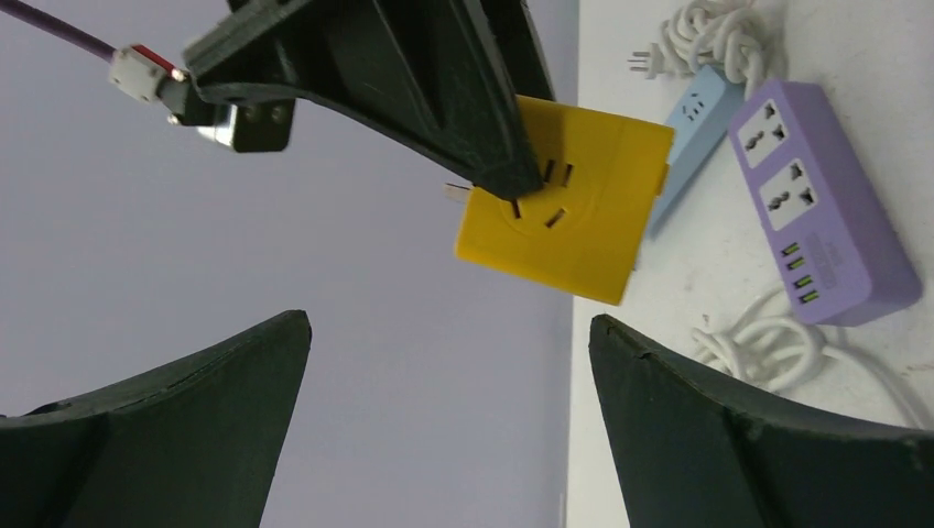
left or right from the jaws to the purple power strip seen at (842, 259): Right.
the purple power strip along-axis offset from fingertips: 8.5cm.
